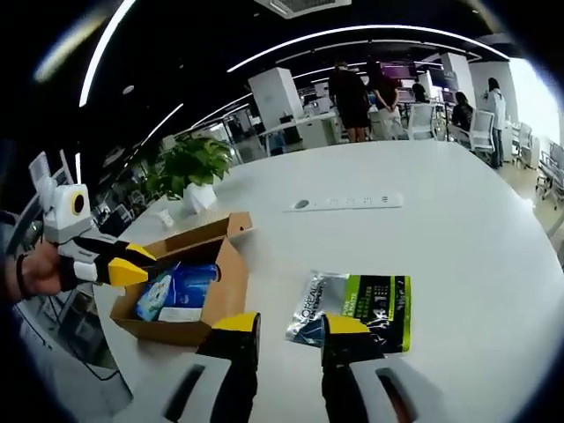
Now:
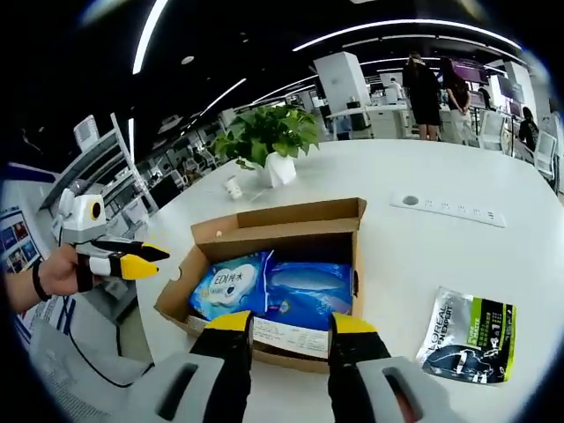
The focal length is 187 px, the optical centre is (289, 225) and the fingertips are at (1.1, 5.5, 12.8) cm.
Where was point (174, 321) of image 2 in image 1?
[125, 327]
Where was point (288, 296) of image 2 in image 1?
[187, 290]
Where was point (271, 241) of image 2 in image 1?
[178, 254]
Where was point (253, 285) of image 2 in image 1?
[168, 289]
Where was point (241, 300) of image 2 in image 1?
[163, 301]
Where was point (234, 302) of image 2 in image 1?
[159, 304]
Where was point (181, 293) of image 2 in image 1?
[128, 305]
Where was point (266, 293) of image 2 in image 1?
[175, 292]
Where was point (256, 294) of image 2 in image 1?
[169, 294]
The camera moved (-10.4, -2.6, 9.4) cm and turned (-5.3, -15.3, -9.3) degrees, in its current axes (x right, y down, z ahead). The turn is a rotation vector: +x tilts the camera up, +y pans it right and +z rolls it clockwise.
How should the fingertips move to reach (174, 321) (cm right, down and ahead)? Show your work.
Match in image 1: (125, 327)
Lens distortion: too large to triangulate
Depth ≈ 20.2 cm
Right of the camera ≈ -16.4 cm
Down from the camera ≈ 13.6 cm
From the fingertips = (right, down, depth) - fingertips = (-16.4, 13.6, 20.2) - (1.1, 5.5, 12.8) = (-17.5, 8.1, 7.4) cm
Would the fingertips close on that exact spot? no
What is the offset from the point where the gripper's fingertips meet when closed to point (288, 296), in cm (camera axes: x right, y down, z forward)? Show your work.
Match in image 1: (187, 290)
Lens distortion: too large to triangulate
Depth ≈ 20.8 cm
Right of the camera ≈ -0.1 cm
Down from the camera ≈ 8.3 cm
From the fingertips = (right, down, depth) - fingertips = (-0.1, 8.3, 20.8) - (1.1, 5.5, 12.8) = (-1.2, 2.8, 8.0) cm
Would the fingertips close on that exact spot? no
